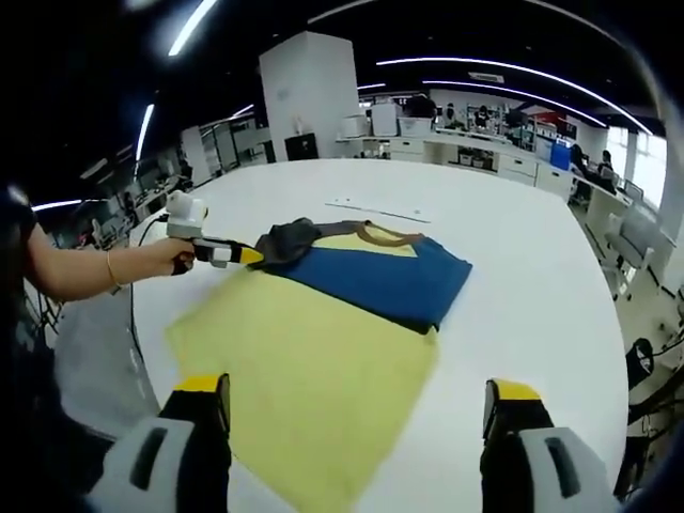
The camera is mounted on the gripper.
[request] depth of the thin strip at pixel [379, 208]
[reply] 53.1 centimeters
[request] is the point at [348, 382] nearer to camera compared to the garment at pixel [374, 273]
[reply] yes
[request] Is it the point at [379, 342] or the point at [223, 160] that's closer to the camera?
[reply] the point at [379, 342]
